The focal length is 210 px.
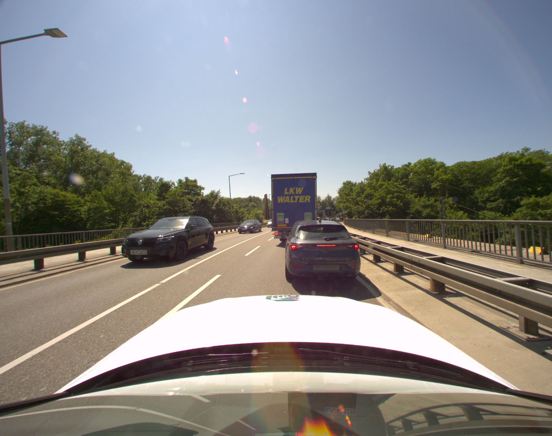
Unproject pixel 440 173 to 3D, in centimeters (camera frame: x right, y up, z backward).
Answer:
(3995, 1074, -5146)

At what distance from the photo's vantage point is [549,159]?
1993 inches

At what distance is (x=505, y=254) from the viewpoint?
5.09 metres

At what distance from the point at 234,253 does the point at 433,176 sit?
60.5 meters

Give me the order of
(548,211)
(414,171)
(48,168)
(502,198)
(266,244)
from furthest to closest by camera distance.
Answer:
(414,171) > (502,198) > (48,168) > (548,211) > (266,244)

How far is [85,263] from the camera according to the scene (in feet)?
23.9

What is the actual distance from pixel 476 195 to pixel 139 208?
246 feet

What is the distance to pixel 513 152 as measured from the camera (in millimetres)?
57142

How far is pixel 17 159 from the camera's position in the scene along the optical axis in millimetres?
41873

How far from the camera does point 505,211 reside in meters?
46.4

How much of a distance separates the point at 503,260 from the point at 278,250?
722cm

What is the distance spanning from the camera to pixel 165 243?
7487mm

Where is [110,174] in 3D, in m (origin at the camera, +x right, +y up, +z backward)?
(-46.98, 11.61, -57.21)

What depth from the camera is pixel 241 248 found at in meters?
10.7

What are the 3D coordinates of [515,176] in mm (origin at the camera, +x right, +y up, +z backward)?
(53699, 9088, -47034)

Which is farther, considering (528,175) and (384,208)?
(528,175)

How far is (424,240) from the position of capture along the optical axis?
8.29m

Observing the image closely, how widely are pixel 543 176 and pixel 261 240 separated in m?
70.3

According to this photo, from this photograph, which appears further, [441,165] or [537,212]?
[441,165]

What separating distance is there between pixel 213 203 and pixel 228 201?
9.00ft

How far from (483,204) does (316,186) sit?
202 feet

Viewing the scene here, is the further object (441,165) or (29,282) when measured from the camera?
(441,165)

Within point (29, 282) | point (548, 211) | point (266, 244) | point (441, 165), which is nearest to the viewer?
point (29, 282)
